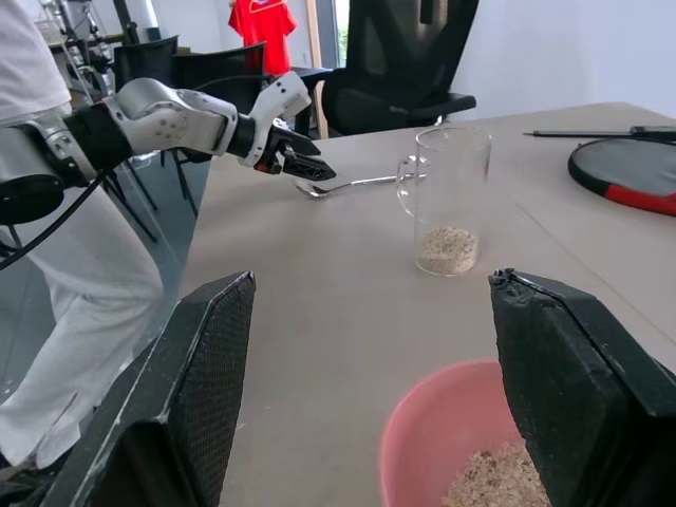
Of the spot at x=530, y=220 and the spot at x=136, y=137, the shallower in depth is the spot at x=136, y=137.
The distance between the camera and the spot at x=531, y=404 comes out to 79 mm.
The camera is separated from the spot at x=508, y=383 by 91 mm.
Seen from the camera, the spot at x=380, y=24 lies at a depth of 1160 mm.
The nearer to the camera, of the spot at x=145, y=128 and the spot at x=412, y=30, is the spot at x=145, y=128.
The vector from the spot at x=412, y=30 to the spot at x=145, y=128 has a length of 948 mm.
